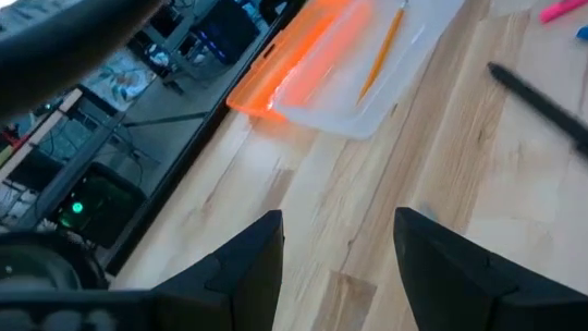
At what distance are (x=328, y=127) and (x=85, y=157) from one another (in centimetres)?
284.2

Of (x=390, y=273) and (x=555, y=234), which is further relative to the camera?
(x=390, y=273)

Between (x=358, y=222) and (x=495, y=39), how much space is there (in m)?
0.20

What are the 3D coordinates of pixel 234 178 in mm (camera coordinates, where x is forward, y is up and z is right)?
(425, -15, -70)

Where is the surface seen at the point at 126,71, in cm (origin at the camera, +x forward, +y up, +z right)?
(367.7, 96.8, -171.1)

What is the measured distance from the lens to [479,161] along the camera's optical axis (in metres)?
0.23

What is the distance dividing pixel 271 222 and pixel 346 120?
222 millimetres

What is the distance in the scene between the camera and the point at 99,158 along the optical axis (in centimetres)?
299.6

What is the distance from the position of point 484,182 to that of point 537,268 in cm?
6.3

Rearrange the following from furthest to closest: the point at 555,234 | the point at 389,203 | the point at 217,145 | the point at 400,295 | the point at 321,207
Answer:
the point at 217,145 → the point at 321,207 → the point at 389,203 → the point at 400,295 → the point at 555,234

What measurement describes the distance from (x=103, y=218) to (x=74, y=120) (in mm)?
920

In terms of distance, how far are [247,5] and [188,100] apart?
3.788 feet

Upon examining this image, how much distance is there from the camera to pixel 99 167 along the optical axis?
8.521 ft

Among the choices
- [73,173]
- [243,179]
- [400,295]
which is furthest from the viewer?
[73,173]

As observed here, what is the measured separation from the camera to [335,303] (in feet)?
0.78

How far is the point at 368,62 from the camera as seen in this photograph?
38.3cm

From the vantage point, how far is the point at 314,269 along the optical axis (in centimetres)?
26.6

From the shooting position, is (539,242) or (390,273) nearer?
(539,242)

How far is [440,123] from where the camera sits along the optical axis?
274 millimetres

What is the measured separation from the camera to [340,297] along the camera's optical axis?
23.7 centimetres

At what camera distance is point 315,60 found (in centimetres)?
41.8

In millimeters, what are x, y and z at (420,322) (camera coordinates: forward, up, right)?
(86, -39, 32)

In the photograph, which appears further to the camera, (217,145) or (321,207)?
(217,145)
